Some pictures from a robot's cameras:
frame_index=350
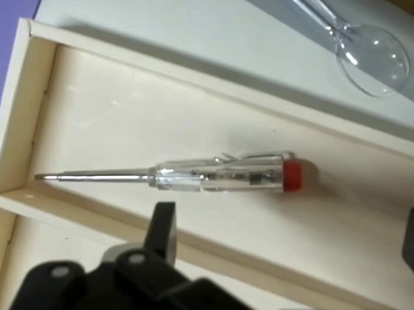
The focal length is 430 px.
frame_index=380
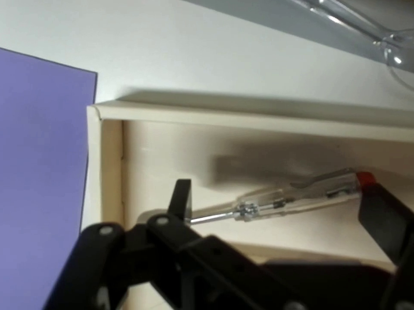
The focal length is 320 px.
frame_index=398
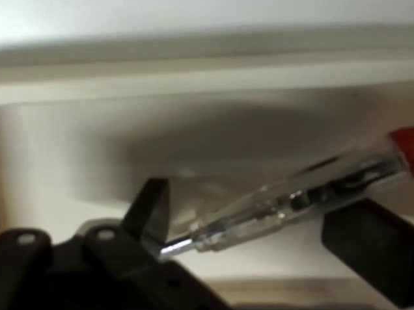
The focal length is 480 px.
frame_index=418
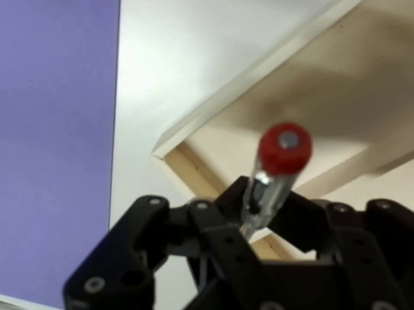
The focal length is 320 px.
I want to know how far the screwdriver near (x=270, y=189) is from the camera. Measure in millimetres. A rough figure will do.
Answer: Roughly 113 millimetres.
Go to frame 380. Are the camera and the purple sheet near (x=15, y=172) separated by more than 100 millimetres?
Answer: Yes.
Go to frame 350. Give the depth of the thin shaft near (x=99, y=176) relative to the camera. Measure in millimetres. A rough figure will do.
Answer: Roughly 229 millimetres.
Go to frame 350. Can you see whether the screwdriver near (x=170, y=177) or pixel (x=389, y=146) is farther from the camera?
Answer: The screwdriver near (x=170, y=177).
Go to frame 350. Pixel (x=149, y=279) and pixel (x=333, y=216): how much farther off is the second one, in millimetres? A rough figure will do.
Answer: Roughly 109 millimetres.
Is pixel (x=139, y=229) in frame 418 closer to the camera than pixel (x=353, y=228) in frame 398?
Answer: Yes.
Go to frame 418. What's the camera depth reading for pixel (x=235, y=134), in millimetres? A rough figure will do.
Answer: Roughly 208 millimetres.
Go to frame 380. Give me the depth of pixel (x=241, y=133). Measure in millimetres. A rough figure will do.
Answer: Roughly 172 millimetres.
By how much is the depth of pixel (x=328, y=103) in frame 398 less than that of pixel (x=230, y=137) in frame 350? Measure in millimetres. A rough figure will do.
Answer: 66 millimetres.
